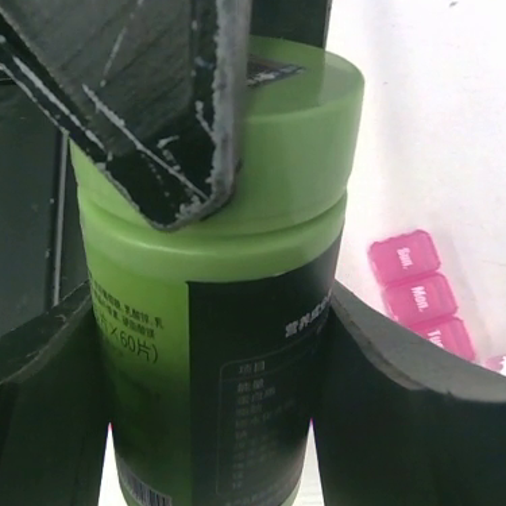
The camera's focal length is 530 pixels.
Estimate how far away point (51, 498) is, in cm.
8.4
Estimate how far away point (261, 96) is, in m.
0.079
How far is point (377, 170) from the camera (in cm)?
37.2
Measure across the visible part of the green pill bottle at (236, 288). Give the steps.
Physical span ≈ 4.7 cm
Edge pixels: (88, 266), (328, 302)
Span in the image = sqrt((328 - 88)^2 + (302 - 266)^2) = 243 px
